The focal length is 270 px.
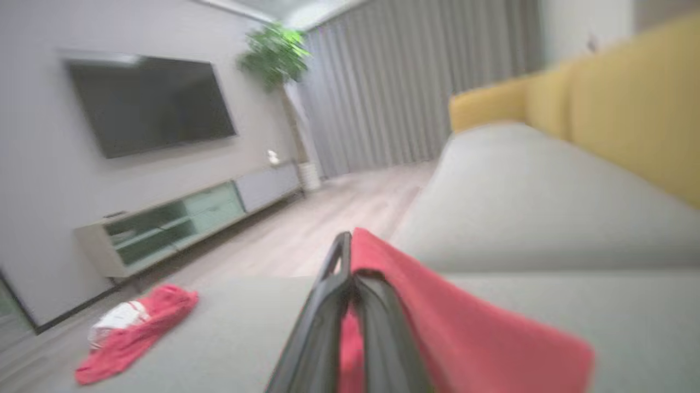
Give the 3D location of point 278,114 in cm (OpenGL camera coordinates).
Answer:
(-90.5, 130.1, -335.6)

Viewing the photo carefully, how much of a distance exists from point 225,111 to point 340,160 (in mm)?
1845

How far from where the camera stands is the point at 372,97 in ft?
11.80

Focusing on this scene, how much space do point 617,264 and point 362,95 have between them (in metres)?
3.67

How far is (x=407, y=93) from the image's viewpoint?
3.41m

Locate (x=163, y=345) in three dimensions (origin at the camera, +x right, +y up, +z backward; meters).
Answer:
(-0.286, -0.194, -0.403)

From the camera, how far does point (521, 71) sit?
2.87m

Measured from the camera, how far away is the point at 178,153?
7.471 ft

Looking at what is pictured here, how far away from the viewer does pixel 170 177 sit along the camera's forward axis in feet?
7.25

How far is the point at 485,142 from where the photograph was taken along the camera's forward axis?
1423mm

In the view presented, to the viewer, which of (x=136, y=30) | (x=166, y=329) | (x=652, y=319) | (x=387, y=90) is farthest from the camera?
(x=387, y=90)

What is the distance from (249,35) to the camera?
2.85 m

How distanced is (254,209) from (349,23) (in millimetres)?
2685

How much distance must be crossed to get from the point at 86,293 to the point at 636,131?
9.046ft

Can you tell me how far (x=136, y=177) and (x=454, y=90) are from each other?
331.7 centimetres

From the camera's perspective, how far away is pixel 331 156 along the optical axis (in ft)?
13.53

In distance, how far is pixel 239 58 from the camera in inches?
113.93

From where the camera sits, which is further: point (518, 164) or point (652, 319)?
point (518, 164)

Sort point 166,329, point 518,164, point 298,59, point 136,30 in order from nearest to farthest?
point 166,329, point 518,164, point 136,30, point 298,59

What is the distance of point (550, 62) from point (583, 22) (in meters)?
0.93

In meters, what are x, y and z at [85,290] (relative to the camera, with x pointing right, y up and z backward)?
(-1.724, -0.464, -1.688)

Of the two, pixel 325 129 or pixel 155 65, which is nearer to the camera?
pixel 155 65
